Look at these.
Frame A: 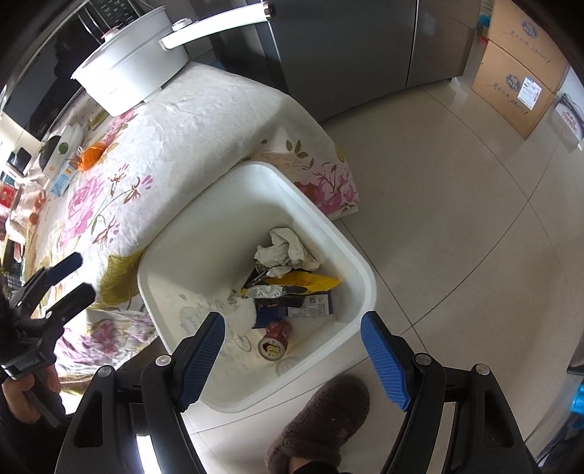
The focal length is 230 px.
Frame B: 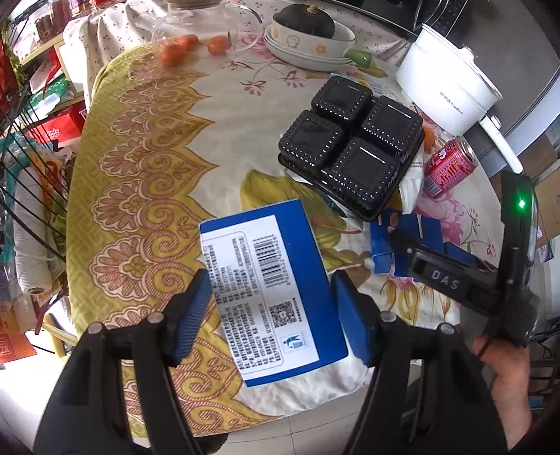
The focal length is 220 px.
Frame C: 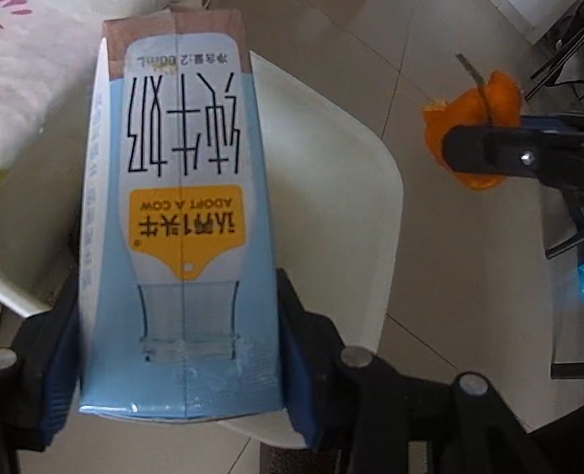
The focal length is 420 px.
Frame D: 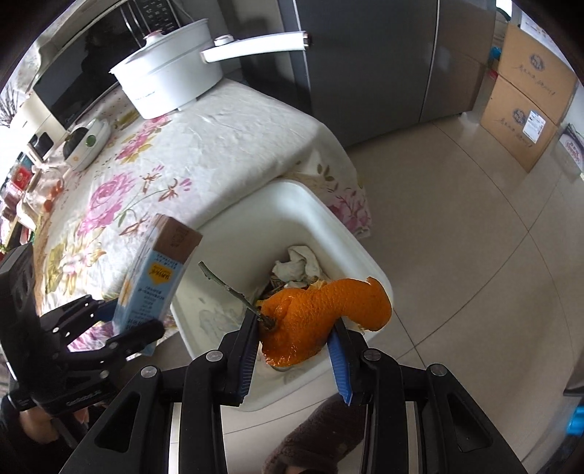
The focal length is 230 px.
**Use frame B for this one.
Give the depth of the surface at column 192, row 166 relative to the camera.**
I'd estimate 7.8 in.

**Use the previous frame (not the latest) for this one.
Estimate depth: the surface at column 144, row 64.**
4.1 in.

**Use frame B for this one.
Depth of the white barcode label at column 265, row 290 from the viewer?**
It's roughly 4.3 in from the lens.

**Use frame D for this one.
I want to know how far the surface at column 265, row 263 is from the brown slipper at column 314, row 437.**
~13.7 in

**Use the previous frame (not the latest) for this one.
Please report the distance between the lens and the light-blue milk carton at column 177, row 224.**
It's 3.7 in away.

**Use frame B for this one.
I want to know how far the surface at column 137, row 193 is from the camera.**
Approximately 6.9 in.

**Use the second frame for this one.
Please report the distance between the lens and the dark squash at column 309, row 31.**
Looks like 9.3 in.

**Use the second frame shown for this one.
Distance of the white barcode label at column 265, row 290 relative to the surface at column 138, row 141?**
Around 8.3 in, point to point.

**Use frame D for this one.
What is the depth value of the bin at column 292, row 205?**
I'd estimate 12.2 in.

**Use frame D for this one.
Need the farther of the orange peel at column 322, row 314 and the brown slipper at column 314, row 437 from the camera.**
Probably the brown slipper.

